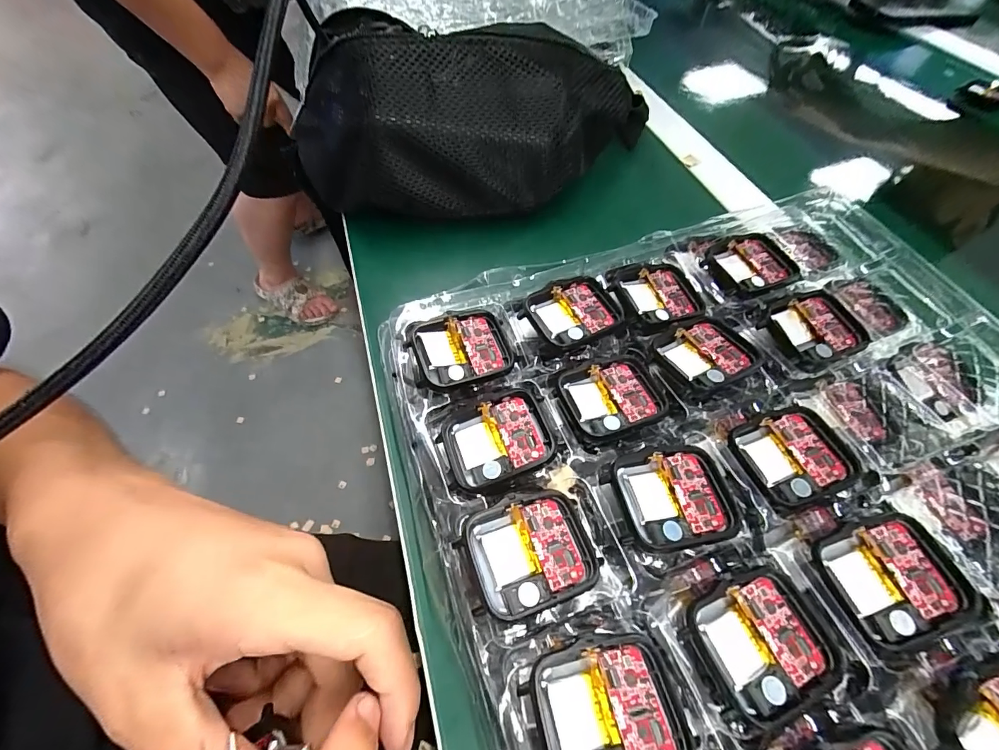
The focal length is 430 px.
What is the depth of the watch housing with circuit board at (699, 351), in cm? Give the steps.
Edges: (676, 328), (737, 381)
Physical size ≈ 3.8 cm
Size in pixels = √((737 − 676)² + (381 − 328)²) = 81 px
Distance = focal length × physical size ÷ size in pixels = 430 × 3.8 ÷ 81 = 20.2 cm
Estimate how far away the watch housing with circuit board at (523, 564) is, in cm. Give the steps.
Edges: (477, 576), (584, 531)
Physical size ≈ 4.1 cm
Size in pixels = √((584 − 477)² + (576 − 531)²) = 116 px
Distance = focal length × physical size ÷ size in pixels = 430 × 4.1 ÷ 116 = 15.2 cm
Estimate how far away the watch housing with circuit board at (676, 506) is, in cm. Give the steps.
Edges: (629, 517), (727, 493)
Physical size ≈ 3.9 cm
Size in pixels = √((727 − 629)² + (517 − 493)²) = 101 px
Distance = focal length × physical size ÷ size in pixels = 430 × 3.9 ÷ 101 = 16.6 cm
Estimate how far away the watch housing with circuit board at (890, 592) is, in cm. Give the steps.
Edges: (847, 523), (940, 636)
Physical size ≈ 5.2 cm
Size in pixels = √((940 − 847)² + (636 − 523)²) = 146 px
Distance = focal length × physical size ÷ size in pixels = 430 × 5.2 ÷ 146 = 15.3 cm
